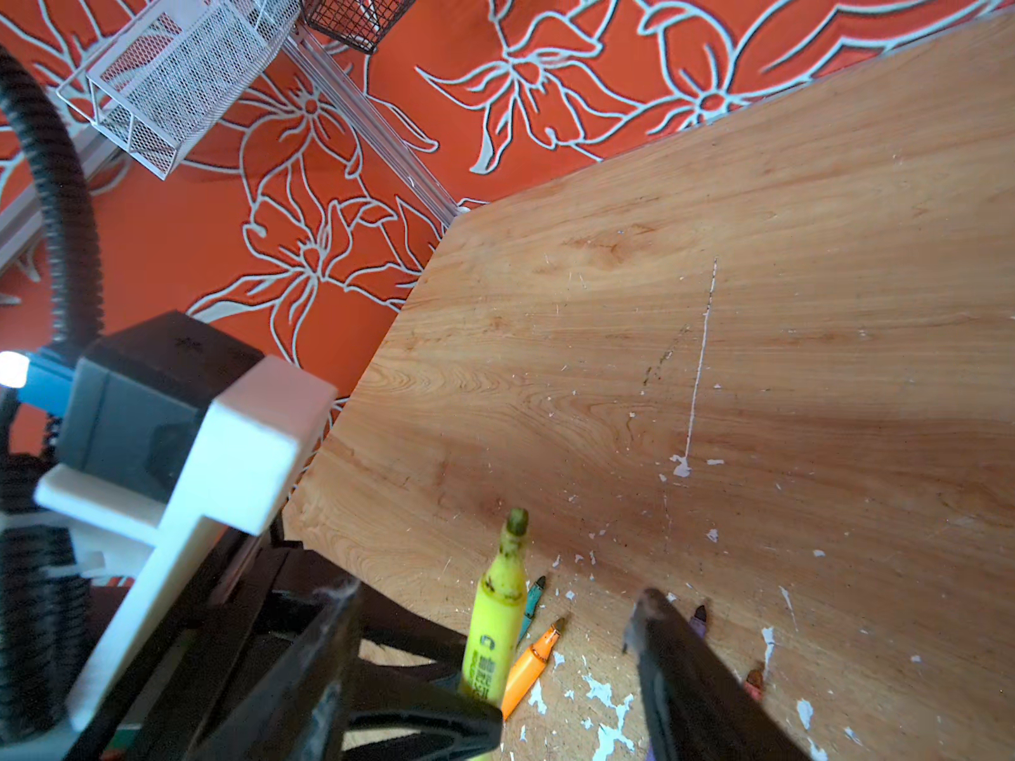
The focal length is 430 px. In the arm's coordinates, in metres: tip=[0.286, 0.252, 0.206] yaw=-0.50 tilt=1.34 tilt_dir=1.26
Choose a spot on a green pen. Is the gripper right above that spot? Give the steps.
Green pen: at (539, 585)
Where the gripper would land: (759, 726)
Offset right in the picture ≈ -0.108 m
Offset up in the picture ≈ 0.082 m
Picture right, in the arm's axes = (cos(yaw), sin(yaw)) = (cos(-0.50), sin(-0.50)) = (0.878, -0.479)
Picture up, in the arm's axes = (-sin(yaw), cos(yaw)) = (0.479, 0.878)
Move = offset right * picture right + offset up * picture up = -0.108 * (0.878, -0.479) + 0.082 * (0.479, 0.878) = (-0.056, 0.124) m
Goal = tip + move = (0.286, 0.252) + (-0.056, 0.124) = (0.230, 0.376) m
Distance to move = sqrt((-0.056)^2 + 0.124^2) = 0.136 m
Lined up (within 0.02 m)? 0.136 >= 0.02, so no
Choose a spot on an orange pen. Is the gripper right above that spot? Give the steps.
Orange pen: at (531, 664)
Where the gripper would land: (759, 726)
Offset right in the picture ≈ -0.117 m
Offset up in the picture ≈ 0.040 m
Picture right, in the arm's axes = (cos(yaw), sin(yaw)) = (cos(-0.50), sin(-0.50)) = (0.878, -0.479)
Picture up, in the arm's axes = (-sin(yaw), cos(yaw)) = (0.479, 0.878)
Move = offset right * picture right + offset up * picture up = -0.117 * (0.878, -0.479) + 0.040 * (0.479, 0.878) = (-0.084, 0.091) m
Goal = tip + move = (0.286, 0.252) + (-0.084, 0.091) = (0.202, 0.343) m
Distance to move = sqrt((-0.084)^2 + 0.091^2) = 0.124 m
Lined up (within 0.02 m)? 0.124 >= 0.02, so no
